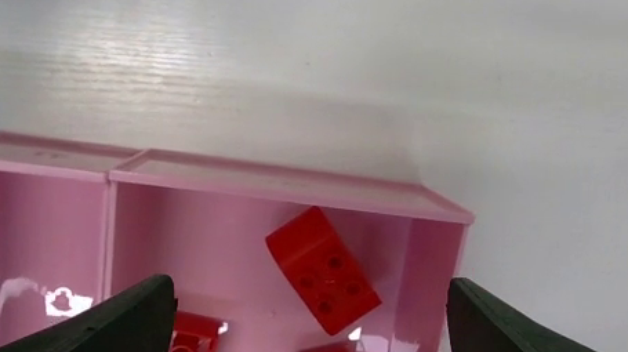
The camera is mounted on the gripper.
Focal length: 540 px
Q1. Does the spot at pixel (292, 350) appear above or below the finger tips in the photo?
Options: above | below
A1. below

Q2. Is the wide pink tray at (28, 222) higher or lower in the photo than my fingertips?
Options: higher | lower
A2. higher

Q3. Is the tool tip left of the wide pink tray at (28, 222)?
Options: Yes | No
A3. No

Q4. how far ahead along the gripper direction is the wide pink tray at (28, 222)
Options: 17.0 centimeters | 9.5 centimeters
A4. 9.5 centimeters

